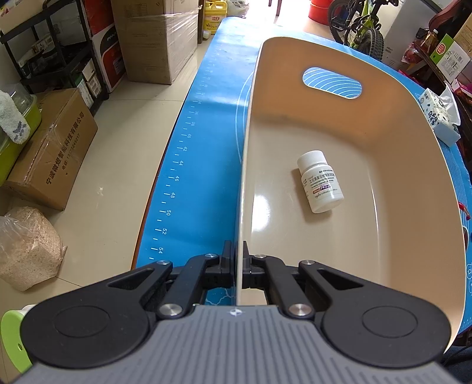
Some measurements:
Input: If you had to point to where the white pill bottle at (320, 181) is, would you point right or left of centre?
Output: Right.
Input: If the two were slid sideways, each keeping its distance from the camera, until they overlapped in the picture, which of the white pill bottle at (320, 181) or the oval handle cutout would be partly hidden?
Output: The oval handle cutout.
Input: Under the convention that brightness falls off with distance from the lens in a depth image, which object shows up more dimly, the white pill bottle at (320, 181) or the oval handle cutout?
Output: The oval handle cutout.
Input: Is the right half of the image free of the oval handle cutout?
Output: No.
